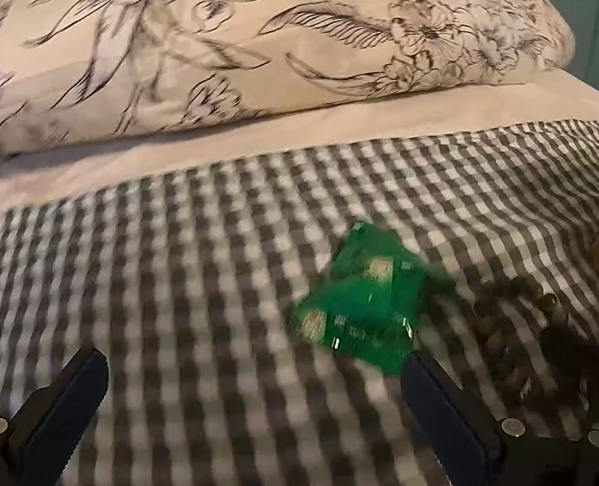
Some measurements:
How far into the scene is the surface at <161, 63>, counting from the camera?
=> I'd estimate 24.3 cm.
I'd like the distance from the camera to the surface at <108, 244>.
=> 21.4 cm or so.
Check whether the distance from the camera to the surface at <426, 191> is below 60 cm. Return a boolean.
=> True
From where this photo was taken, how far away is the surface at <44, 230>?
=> Depth: 22.3 cm.
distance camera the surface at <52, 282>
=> Close to 19.2 cm.
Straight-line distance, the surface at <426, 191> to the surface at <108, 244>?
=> Close to 22.5 cm.
